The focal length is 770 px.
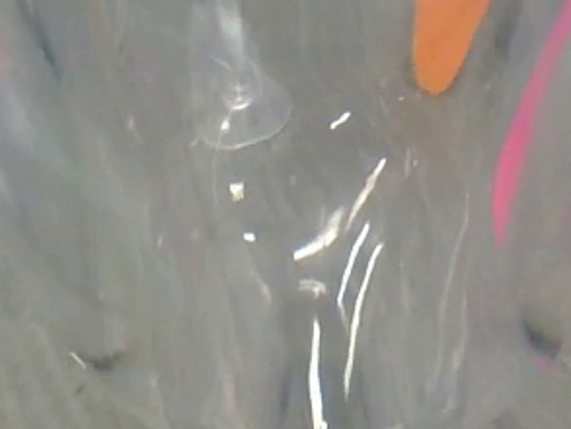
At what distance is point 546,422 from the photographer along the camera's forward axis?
203 mm

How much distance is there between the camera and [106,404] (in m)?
0.200

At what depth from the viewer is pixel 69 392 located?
20.1 cm

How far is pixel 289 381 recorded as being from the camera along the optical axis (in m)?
0.063

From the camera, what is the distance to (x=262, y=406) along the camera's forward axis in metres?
0.064

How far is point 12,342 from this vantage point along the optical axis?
0.211 meters
